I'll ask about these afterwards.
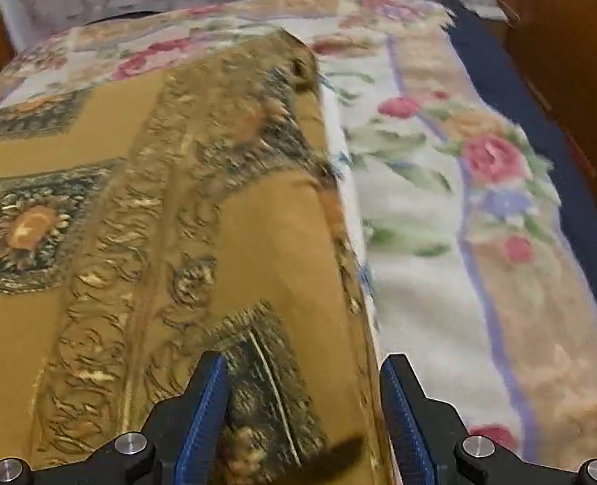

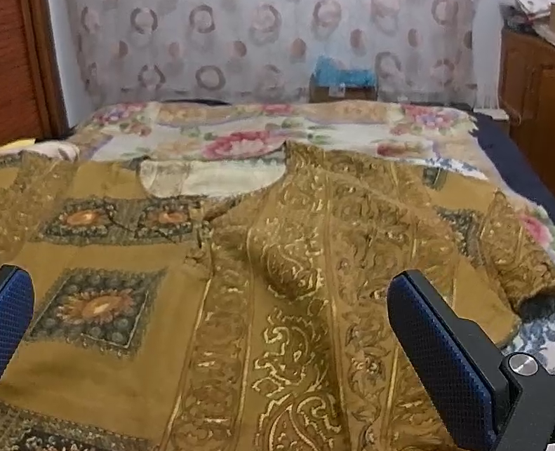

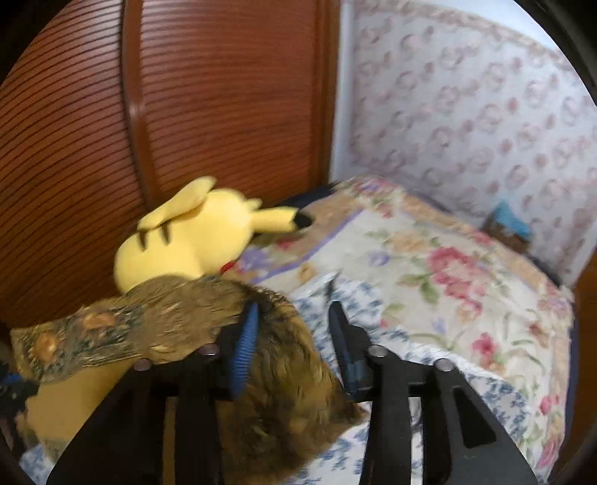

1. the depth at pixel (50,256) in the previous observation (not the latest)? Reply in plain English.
The depth of pixel (50,256) in the previous observation (not the latest) is 36.8 centimeters.
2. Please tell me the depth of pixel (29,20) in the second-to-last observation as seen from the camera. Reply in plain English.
The z-distance from the camera to pixel (29,20) in the second-to-last observation is 114.3 centimeters.
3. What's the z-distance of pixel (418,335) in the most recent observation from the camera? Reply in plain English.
The depth of pixel (418,335) in the most recent observation is 48.0 centimeters.
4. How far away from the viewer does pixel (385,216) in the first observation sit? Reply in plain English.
The photo places pixel (385,216) in the first observation at a depth of 55.4 centimeters.
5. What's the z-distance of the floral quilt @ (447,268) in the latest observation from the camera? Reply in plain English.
The scene depth at the floral quilt @ (447,268) in the latest observation is 66.2 centimeters.
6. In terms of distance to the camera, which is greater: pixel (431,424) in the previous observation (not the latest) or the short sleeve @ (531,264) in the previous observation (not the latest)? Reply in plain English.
When pixel (431,424) in the previous observation (not the latest) and the short sleeve @ (531,264) in the previous observation (not the latest) are compared by camera distance, the farther is the short sleeve @ (531,264) in the previous observation (not the latest).
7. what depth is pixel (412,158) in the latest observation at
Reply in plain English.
From the lens, pixel (412,158) in the latest observation is about 146.2 centimeters away.
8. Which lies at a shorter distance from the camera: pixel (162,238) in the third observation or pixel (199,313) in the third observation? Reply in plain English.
The nearer to the camera, of pixel (162,238) in the third observation and pixel (199,313) in the third observation, is pixel (199,313) in the third observation.
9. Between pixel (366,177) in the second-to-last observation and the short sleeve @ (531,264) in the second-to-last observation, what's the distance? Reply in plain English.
Measured point to point, pixel (366,177) in the second-to-last observation and the short sleeve @ (531,264) in the second-to-last observation are 22.9 centimeters apart.
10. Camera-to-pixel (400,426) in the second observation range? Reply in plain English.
Relative to the camera, pixel (400,426) in the second observation sits at a depth of 22.7 centimeters.
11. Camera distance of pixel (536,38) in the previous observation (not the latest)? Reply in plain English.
Pixel (536,38) in the previous observation (not the latest) sits 160.9 centimeters from the camera.
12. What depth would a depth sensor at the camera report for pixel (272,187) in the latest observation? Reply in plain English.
Seen from the camera, pixel (272,187) in the latest observation lies at a depth of 86.0 centimeters.
